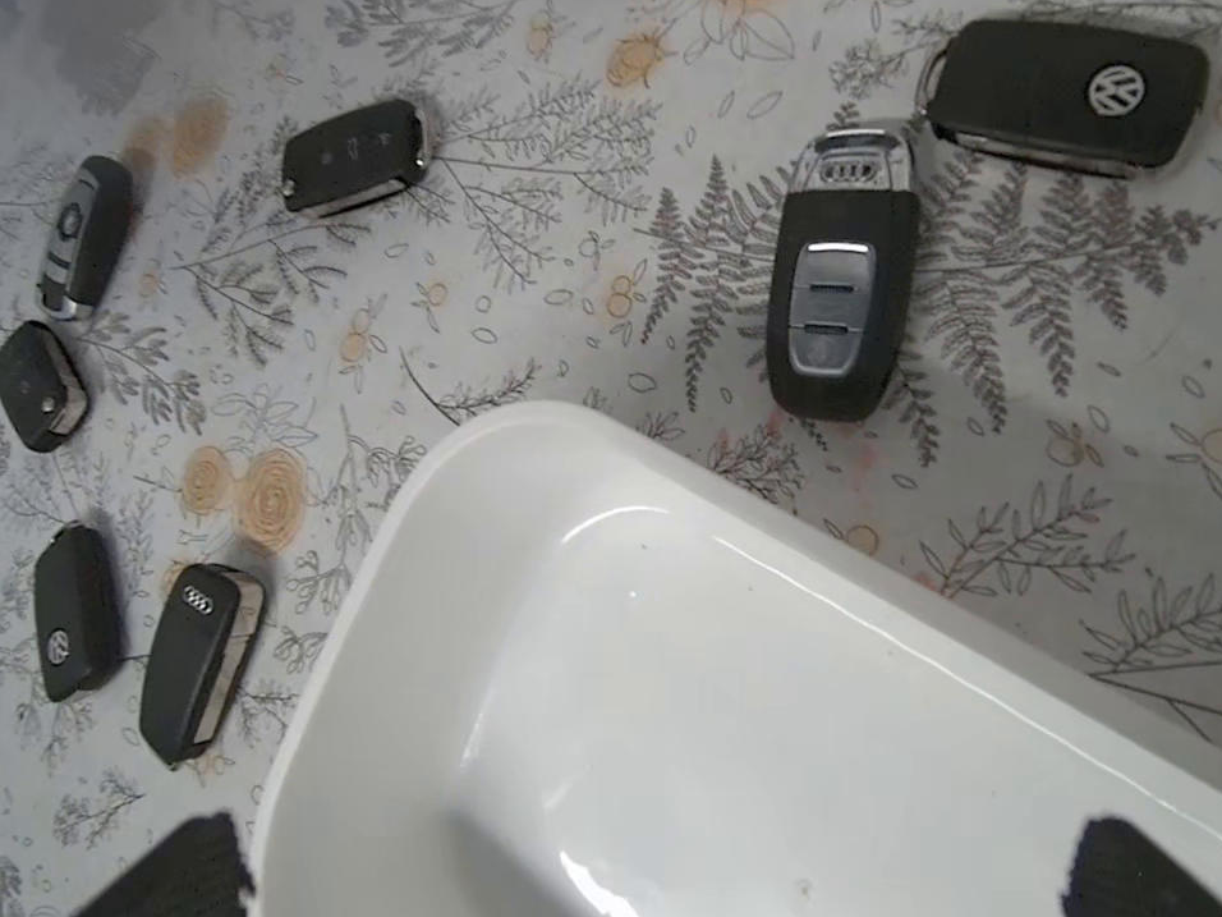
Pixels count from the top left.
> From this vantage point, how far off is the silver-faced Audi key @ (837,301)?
9.4 inches
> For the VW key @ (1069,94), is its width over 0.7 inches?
Yes
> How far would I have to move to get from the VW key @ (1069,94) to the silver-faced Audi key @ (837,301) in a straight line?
3.0 inches
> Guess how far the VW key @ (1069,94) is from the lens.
8.7 inches
